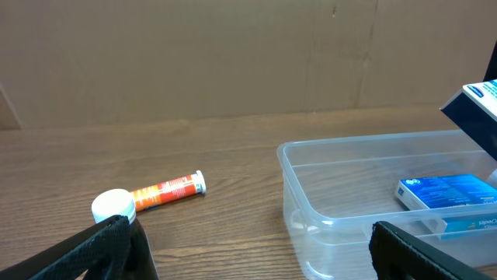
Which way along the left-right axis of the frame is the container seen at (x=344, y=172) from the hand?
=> right
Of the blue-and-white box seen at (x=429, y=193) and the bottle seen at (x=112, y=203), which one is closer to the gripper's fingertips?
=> the bottle
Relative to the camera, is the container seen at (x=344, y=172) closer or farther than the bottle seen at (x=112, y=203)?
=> farther
